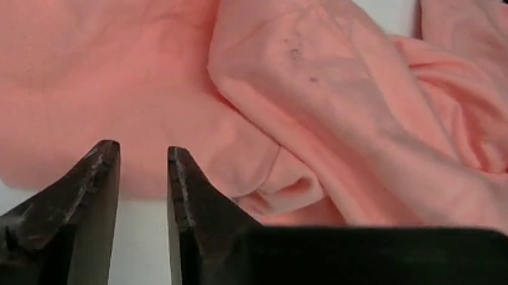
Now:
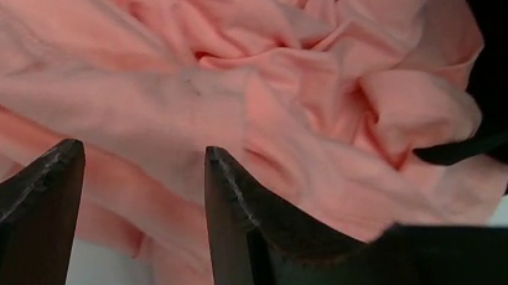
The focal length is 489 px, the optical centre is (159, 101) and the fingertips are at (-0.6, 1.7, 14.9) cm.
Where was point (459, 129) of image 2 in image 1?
out of view
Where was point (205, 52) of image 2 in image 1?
[460, 156]
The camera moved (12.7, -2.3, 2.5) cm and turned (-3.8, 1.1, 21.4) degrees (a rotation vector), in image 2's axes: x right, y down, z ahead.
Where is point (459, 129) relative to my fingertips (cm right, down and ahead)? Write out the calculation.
In image 1: out of view, so can't triangulate
Depth ≈ 24.9 cm
Right of the camera = (x - centre x) · depth / focal length = (459 - 159) · 24.9 / 489 = 15.3 cm
Down from the camera = (y - centre y) · depth / focal length = (129 - 101) · 24.9 / 489 = 1.4 cm
Offset = (right, down, depth) - fingertips = (15.3, 1.4, 24.9) - (-0.6, 1.7, 14.9) = (15.9, -0.3, 10.0) cm
Would the fingertips close on that exact spot? no
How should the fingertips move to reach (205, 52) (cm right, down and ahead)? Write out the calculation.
In image 1: (460, 156)
Lens distortion: small
Corrected for the turn = (460, 156) rotated by (3.8, -1.1, -21.4) degrees = (441, 13)
Parallax in x = 441 - 205 = 236 px
Pixels from centre = 441 - 159 = 282 px
Depth = (focal length · move right - pixels from centre · move ahead) / parallax = (489 · 12.7 - 282 · 2.5) / 236 = (6210.3 - 705) / 236 = 5505.3 / 236 = 23.3 cm
Right of the camera = (x - centre x) · depth / focal length = (205 - 159) · 23.3 / 489 = 2.2 cm
Down from the camera = (y - centre y) · depth / focal length = (52 - 101) · 23.3 / 489 = -2.3 cm
Offset = (right, down, depth) - fingertips = (2.2, -2.3, 23.3) - (-0.6, 1.7, 14.9) = (2.8, -4.0, 8.4) cm
Would the fingertips close on that exact spot? no
